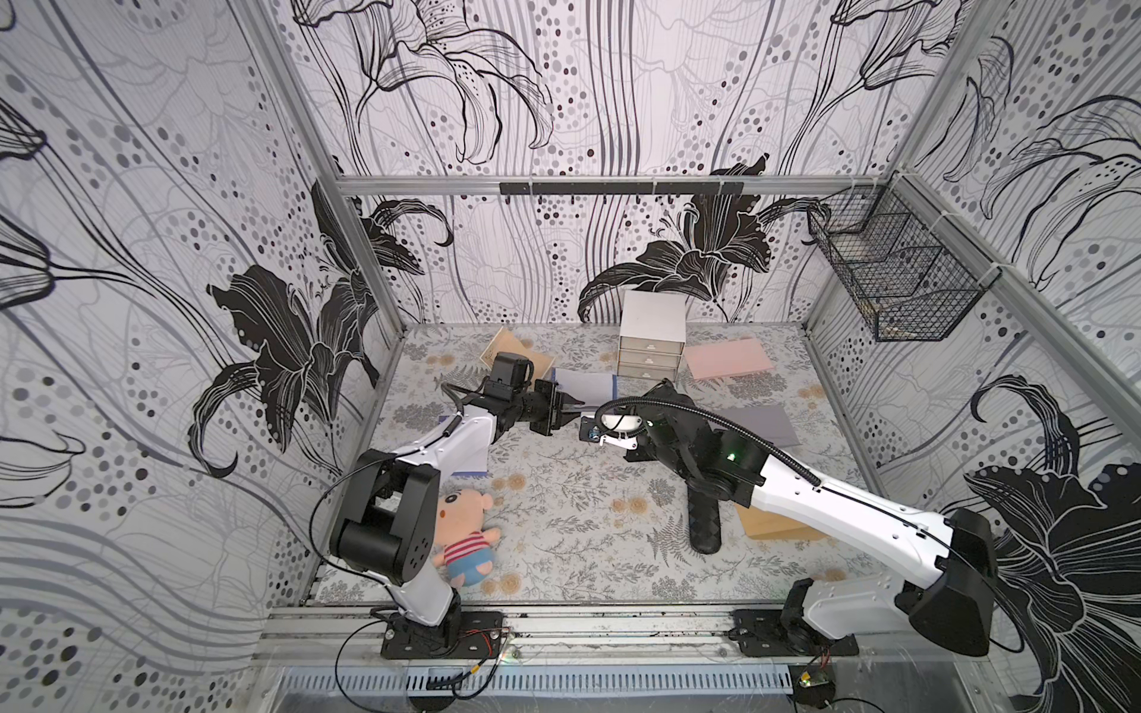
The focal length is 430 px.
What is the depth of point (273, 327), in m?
0.770
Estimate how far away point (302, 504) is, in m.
0.858
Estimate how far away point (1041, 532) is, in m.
0.638
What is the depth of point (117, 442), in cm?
52.0
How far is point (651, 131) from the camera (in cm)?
87.0
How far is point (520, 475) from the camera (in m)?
0.945
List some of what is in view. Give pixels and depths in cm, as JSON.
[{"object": "pink envelope", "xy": [729, 357], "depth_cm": 116.1}, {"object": "black wire basket", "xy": [897, 256], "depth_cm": 91.2}, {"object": "pig plush toy", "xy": [465, 556], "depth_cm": 78.2}, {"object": "white slotted cable duct", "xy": [289, 677], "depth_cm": 72.1}]
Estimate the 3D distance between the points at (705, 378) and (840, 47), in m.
0.703
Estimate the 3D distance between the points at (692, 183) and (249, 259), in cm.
83.9
